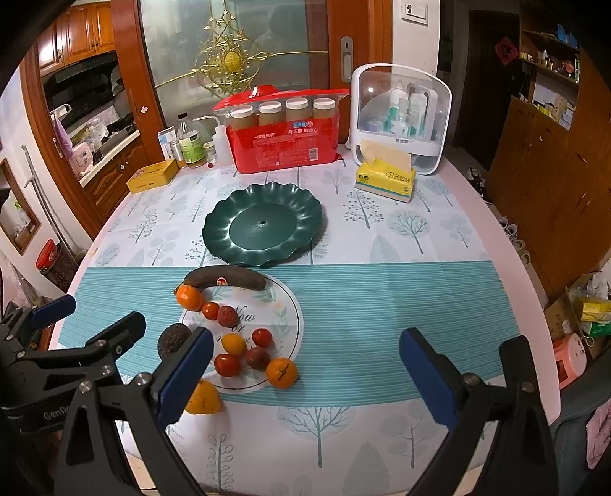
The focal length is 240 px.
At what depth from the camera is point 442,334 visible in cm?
30.2

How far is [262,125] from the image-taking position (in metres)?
0.485

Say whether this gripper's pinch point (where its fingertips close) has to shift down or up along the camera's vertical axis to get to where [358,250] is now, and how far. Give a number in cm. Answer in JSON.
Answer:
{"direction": "up", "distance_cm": 5.9}

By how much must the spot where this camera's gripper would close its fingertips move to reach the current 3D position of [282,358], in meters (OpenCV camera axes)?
(-0.031, 0.084, 0.148)

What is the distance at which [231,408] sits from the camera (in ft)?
0.841

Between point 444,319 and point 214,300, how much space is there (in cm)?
37.7

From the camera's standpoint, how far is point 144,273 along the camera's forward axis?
0.406 metres

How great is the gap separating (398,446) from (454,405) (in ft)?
0.809

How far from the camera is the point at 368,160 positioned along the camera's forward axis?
0.496 metres

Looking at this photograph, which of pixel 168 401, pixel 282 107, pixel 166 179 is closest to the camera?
pixel 168 401

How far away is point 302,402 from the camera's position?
0.262 meters

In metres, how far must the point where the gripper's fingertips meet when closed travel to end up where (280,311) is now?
0.225

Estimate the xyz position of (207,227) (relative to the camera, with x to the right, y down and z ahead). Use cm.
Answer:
(-20.1, -7.0, 44.3)

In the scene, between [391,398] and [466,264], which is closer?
[391,398]

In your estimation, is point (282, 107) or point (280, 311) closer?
point (280, 311)

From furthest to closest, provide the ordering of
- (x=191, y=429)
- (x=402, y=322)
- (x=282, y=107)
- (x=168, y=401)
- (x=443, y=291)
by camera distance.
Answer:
(x=282, y=107), (x=443, y=291), (x=402, y=322), (x=191, y=429), (x=168, y=401)

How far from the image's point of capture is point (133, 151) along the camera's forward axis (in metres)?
1.312

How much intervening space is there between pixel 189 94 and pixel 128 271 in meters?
0.615

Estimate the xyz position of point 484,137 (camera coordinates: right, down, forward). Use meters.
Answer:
(2.126, -1.495, 1.877)

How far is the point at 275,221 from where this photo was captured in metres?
0.464

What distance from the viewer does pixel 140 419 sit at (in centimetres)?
4.8

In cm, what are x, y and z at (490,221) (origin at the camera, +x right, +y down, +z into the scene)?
(46.5, -10.3, 45.0)

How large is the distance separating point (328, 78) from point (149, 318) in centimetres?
79.0

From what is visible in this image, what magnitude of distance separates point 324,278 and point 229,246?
0.623 feet

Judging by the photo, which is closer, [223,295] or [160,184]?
[223,295]

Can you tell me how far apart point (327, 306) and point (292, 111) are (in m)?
0.454

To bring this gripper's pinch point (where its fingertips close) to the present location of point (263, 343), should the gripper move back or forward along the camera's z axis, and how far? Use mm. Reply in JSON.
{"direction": "forward", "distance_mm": 171}
